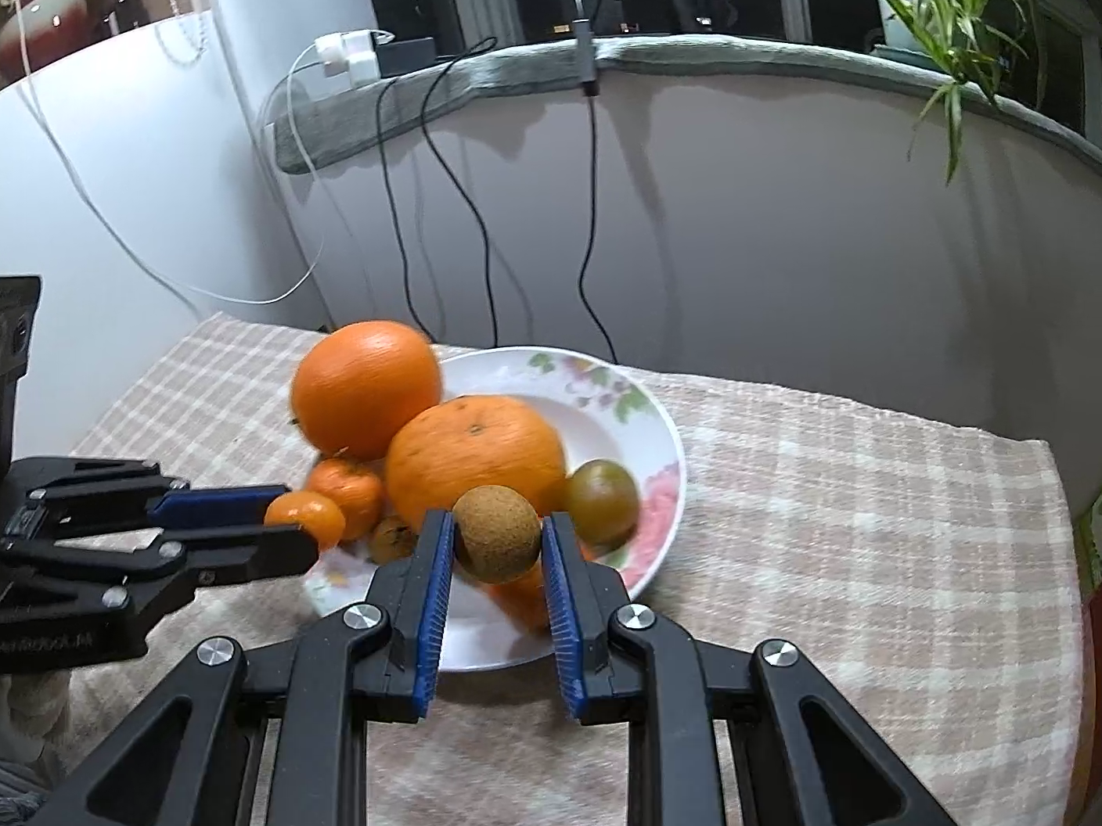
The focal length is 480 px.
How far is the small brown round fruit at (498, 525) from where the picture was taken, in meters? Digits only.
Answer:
0.12
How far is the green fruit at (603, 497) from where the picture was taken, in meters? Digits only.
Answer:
0.17
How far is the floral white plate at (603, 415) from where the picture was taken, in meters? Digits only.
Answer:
0.23
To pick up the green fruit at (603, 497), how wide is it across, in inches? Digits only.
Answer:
1
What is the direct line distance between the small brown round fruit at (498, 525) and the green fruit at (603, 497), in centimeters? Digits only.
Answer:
7
